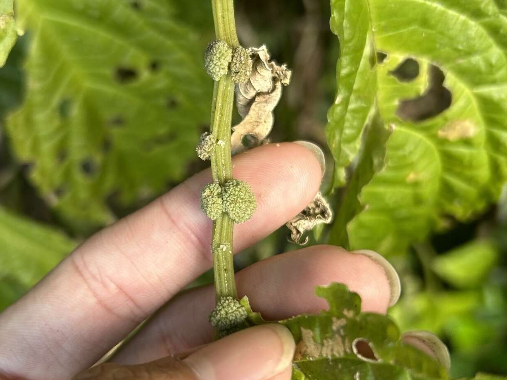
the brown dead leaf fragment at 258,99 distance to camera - 192 mm
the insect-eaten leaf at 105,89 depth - 254 mm
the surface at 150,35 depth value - 246 mm
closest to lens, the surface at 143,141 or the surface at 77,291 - the surface at 77,291
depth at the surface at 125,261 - 224 mm
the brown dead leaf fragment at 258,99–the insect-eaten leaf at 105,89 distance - 71 mm
